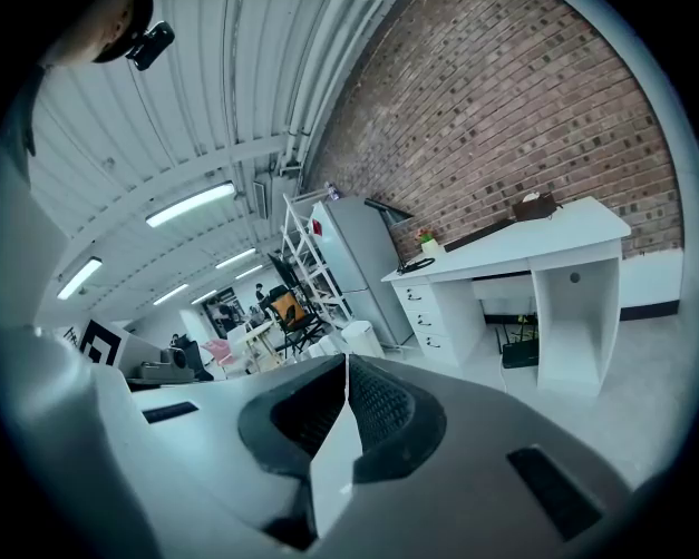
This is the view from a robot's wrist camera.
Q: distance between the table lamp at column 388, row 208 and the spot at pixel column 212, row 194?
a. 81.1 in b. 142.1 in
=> a
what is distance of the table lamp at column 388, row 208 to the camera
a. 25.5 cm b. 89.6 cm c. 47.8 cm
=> b
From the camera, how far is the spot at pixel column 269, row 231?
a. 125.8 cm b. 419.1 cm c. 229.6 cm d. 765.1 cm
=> b
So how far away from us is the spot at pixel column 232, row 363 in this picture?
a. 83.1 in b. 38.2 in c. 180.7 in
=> a
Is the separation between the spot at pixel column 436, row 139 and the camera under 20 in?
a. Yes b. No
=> b
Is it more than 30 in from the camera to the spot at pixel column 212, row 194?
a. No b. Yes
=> b
